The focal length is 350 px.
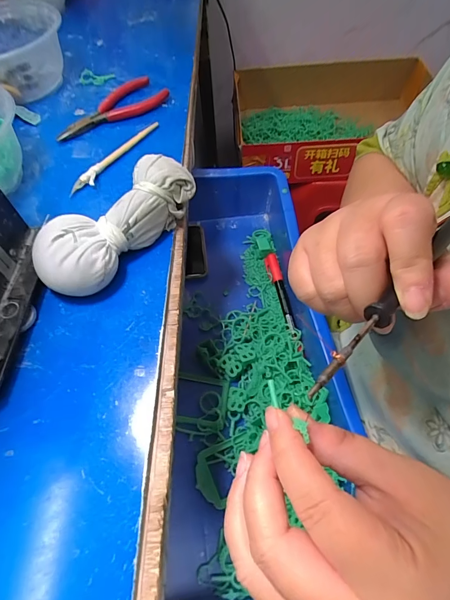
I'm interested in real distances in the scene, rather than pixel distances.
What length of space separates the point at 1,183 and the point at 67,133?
89mm

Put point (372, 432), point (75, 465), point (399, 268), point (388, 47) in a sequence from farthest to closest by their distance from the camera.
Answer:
point (388, 47)
point (372, 432)
point (75, 465)
point (399, 268)

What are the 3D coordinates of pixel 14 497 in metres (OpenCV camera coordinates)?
(-0.119, 0.111, 0.200)

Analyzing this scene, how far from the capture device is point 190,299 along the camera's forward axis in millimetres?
421

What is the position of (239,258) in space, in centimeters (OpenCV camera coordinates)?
(1.9, -5.3, 45.9)

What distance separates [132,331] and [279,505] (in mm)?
151

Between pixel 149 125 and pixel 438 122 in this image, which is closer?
pixel 438 122

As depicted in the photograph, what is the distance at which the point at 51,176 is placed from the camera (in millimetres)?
338

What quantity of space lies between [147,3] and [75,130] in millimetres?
221

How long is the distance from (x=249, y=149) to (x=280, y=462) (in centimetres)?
60.7

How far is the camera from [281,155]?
65.7 cm

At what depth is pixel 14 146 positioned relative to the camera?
315 mm

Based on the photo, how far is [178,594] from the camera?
28.1 cm

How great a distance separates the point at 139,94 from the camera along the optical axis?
39.4 cm

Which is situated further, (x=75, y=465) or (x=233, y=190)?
(x=233, y=190)

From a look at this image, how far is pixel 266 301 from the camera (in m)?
0.429

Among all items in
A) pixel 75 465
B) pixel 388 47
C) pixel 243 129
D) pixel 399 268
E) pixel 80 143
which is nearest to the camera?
pixel 399 268

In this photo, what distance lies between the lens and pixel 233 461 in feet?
1.097

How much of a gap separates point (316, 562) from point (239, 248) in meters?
0.375

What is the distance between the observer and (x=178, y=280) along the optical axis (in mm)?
275

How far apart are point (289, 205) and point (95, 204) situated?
212 millimetres

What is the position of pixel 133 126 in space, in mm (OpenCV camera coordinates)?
(-97, -182, 373)

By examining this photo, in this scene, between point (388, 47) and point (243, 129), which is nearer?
point (243, 129)
